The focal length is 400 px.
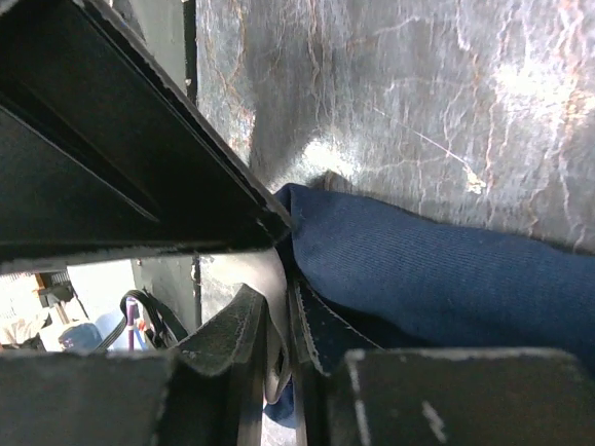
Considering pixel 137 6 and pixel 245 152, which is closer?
pixel 245 152

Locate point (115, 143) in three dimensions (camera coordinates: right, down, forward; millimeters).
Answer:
(-38, -17, 83)

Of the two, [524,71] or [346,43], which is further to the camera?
[346,43]

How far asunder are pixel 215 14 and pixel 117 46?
82 mm

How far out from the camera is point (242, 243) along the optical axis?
109mm

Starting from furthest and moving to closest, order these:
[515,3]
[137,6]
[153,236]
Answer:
[137,6], [153,236], [515,3]

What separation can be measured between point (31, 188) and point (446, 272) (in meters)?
0.090

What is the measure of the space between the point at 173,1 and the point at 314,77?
88mm

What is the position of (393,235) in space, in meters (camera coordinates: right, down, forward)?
(0.024, 0.003, 0.101)

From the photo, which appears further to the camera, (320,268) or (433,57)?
(320,268)

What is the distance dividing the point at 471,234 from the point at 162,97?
0.073 metres

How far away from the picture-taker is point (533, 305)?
0.079 metres

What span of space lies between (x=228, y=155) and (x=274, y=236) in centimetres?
2.8

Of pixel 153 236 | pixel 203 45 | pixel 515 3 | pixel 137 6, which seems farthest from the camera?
pixel 137 6

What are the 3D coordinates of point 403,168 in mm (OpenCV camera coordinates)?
(27, -14, 102)

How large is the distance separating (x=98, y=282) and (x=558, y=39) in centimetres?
57.0

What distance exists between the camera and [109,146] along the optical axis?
83 millimetres

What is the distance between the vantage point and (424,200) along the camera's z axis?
100mm

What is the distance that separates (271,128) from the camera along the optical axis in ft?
0.455

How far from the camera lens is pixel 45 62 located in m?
0.071

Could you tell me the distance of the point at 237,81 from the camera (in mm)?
146

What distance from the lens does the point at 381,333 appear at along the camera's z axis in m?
0.111

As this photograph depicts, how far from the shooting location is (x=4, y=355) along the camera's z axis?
34mm
